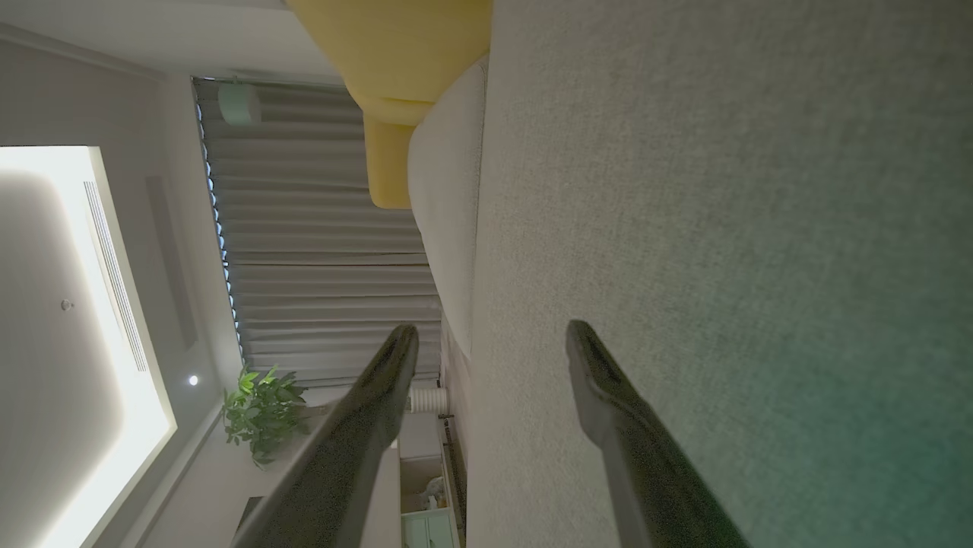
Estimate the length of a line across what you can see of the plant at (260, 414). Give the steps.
Real size ~ 74.5 cm
Edges: (237, 444), (293, 374)
Size in pixels = sqrt((293 - 237)**2 + (444 - 374)**2) = 90 px
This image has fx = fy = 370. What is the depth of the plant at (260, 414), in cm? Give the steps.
Distance from the camera = focal length * real size / size in pixels = 370 * 74.5 / 90 = 306.3 cm
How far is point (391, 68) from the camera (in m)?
0.925
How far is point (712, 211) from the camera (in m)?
0.106
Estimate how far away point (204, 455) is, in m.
3.162
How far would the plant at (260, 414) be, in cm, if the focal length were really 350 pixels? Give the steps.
Distance from the camera = focal length * real size / size in pixels = 350 * 74.5 / 90 = 289.7 cm
